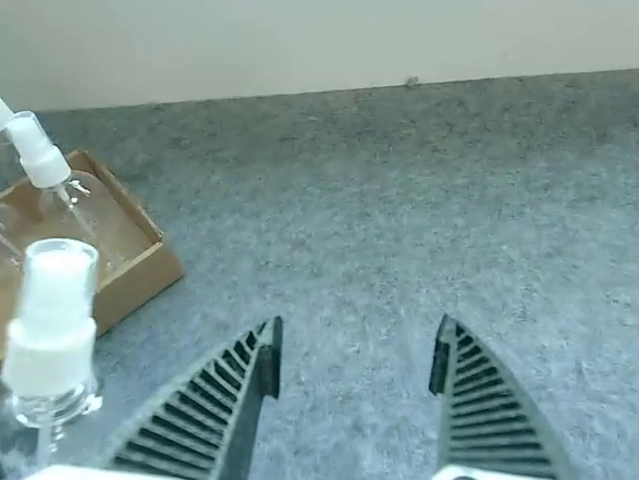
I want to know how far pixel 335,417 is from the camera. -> 0.289 metres
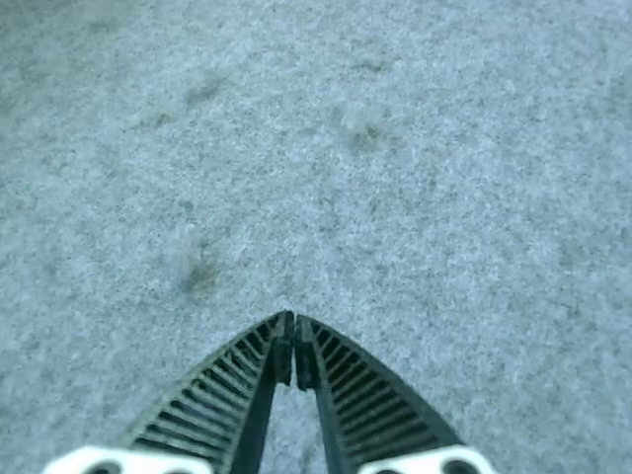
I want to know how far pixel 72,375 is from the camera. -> 0.160 metres
